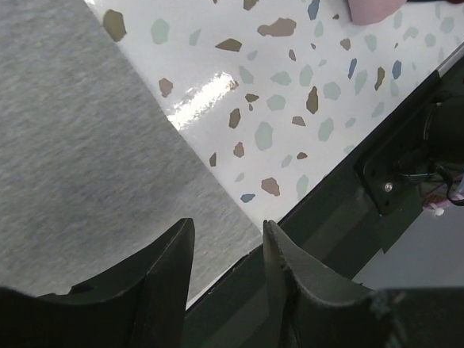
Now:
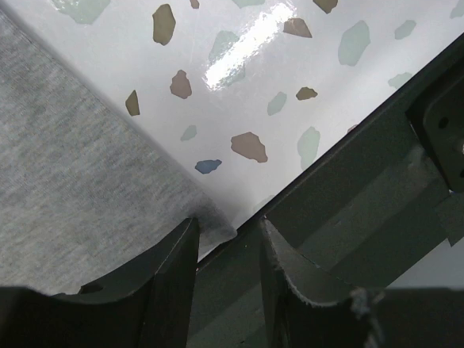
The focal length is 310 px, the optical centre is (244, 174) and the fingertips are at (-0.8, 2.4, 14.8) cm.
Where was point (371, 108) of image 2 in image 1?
[335, 165]
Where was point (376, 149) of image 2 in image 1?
[338, 189]
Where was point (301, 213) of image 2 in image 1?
[297, 229]
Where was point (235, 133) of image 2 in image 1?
[263, 177]
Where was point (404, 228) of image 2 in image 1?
[356, 240]
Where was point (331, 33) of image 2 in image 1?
[315, 124]
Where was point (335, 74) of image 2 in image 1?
[316, 145]
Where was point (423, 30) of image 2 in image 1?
[359, 122]
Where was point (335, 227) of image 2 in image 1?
[317, 238]
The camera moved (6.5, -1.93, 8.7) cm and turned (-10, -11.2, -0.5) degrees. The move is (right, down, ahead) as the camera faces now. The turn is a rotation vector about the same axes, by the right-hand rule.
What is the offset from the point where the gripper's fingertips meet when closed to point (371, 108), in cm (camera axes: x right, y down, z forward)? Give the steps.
Match in image 1: (335, 165)
Lens distortion: small
With the camera's turn undone = (335, 165) rotated by (10, 11.2, 0.5) degrees = (409, 108)
Parallax in x = 409 - 371 = 38 px
Pixels from centre = 409 - 244 = 165 px
Depth = (focal length × move right - pixels from centre × move ahead) / parallax = (310 × 6.5 - 165 × 8.7) / 38 = (2015 - 1435.5) / 38 = 579.5 / 38 = 15.2 cm
Right of the camera = (x - centre x) × depth / focal length = (371 - 244) × 15.2 / 310 = 6.2 cm
Down from the camera = (y - centre y) × depth / focal length = (108 - 174) × 15.2 / 310 = -3.2 cm
From the fingertips = (right, down, depth) - fingertips = (6.2, -3.2, 15.2) - (-0.8, 2.4, 14.8) = (7.0, -5.6, 0.4) cm
Between the fingers? no
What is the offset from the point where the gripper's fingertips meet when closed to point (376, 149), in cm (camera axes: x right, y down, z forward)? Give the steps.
Match in image 1: (338, 189)
Lens distortion: small
With the camera's turn undone = (338, 189) rotated by (10, 11.2, 0.5) degrees = (410, 135)
Parallax in x = 410 - 376 = 34 px
Pixels from centre = 410 - 244 = 166 px
Depth = (focal length × move right - pixels from centre × move ahead) / parallax = (310 × 6.5 - 166 × 8.7) / 34 = (2015 - 1444.2) / 34 = 570.8 / 34 = 16.8 cm
Right of the camera = (x - centre x) × depth / focal length = (376 - 244) × 16.8 / 310 = 7.2 cm
Down from the camera = (y - centre y) × depth / focal length = (149 - 174) × 16.8 / 310 = -1.4 cm
From the fingertips = (right, down, depth) - fingertips = (7.2, -1.4, 16.8) - (-0.8, 2.4, 14.8) = (8.0, -3.8, 2.0) cm
Between the fingers? no
